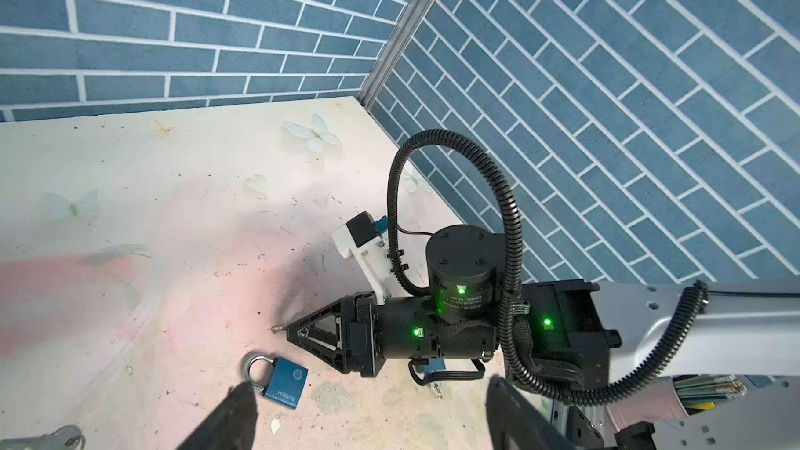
<question>To end up at the blue metal padlock, should the small silver key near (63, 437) be nudged left or right?</question>
<answer>right</answer>
<question>Would the fingertips end up short of the blue metal padlock if the gripper moved forward exactly 0.1 metres?</question>
<answer>yes</answer>
